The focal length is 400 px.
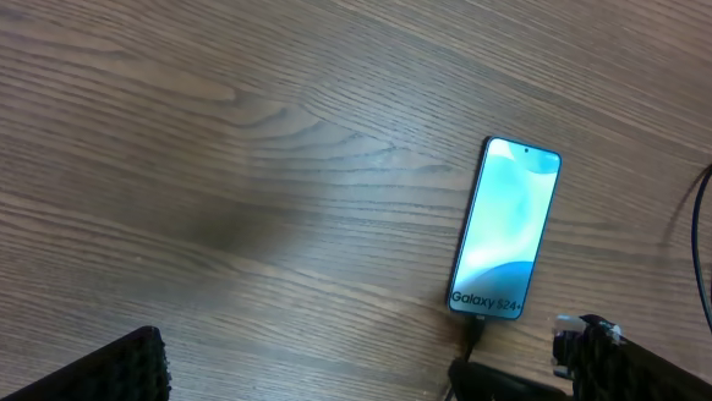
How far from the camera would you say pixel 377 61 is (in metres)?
0.322

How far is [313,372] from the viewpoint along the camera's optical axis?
340mm

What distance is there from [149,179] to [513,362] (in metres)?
0.361

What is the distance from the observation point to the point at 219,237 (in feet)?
1.030

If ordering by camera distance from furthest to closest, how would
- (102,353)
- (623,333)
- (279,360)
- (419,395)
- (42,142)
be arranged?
(623,333)
(419,395)
(279,360)
(42,142)
(102,353)

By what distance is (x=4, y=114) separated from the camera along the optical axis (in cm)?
27.8

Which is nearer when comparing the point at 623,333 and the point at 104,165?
the point at 104,165

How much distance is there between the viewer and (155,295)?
30.9 cm

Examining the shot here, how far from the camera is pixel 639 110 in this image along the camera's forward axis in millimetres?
374

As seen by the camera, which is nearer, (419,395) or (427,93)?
(427,93)

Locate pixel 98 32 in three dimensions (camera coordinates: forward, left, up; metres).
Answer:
(0.283, 0.183, 0.120)

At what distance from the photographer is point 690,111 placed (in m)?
0.385

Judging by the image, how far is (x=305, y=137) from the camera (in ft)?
1.043

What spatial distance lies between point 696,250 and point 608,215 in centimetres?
11.5

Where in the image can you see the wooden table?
(212, 135)

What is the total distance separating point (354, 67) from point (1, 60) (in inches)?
9.72

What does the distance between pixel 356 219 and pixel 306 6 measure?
0.562ft

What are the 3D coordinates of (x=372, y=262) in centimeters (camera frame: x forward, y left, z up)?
(34.0, -1.4, -5.3)
